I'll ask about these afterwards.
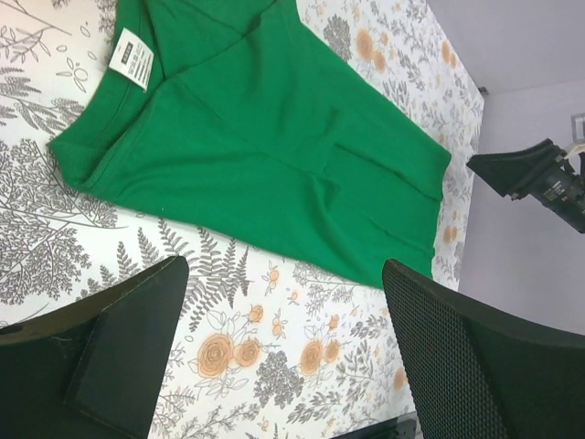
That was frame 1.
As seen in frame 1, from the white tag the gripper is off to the right.
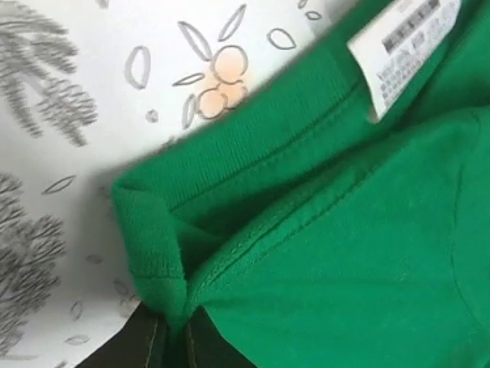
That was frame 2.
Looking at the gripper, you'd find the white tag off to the right in this shot.
